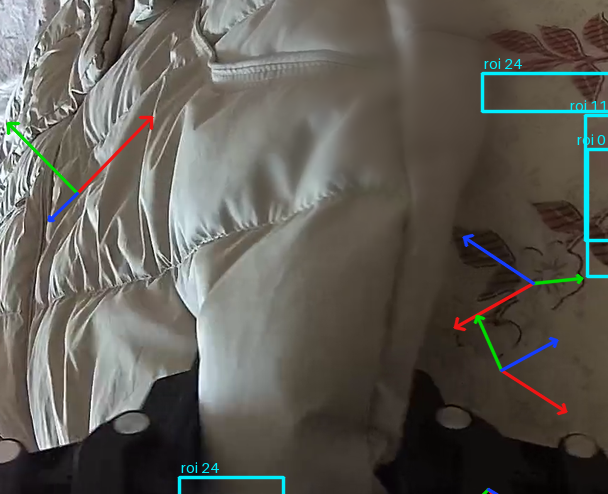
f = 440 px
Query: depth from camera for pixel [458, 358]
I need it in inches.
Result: 4.3
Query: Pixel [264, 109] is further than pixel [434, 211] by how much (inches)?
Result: 1.0
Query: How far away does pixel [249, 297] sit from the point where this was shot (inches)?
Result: 3.5
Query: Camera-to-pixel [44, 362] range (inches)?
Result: 8.0
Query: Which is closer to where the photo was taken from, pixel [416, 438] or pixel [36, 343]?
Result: pixel [416, 438]
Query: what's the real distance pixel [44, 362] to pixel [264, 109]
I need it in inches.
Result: 7.3
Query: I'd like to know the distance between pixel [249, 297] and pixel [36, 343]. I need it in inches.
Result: 7.8
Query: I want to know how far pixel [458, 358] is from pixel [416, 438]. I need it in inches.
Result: 1.5
